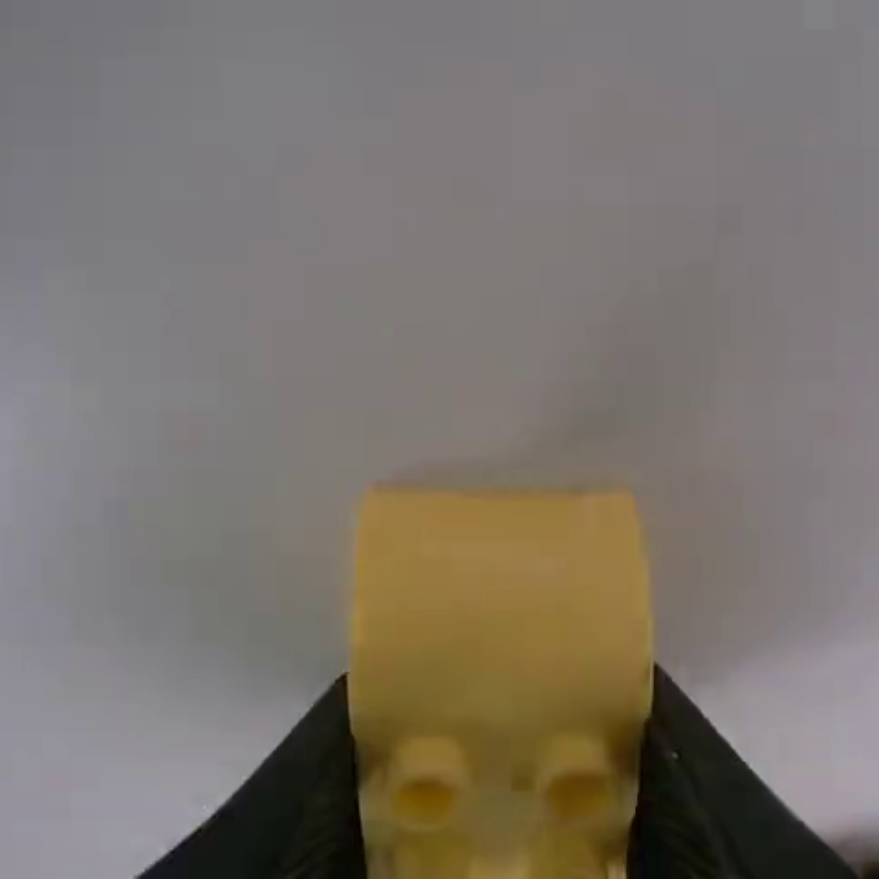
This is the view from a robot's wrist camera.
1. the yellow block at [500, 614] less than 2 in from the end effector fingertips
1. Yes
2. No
1
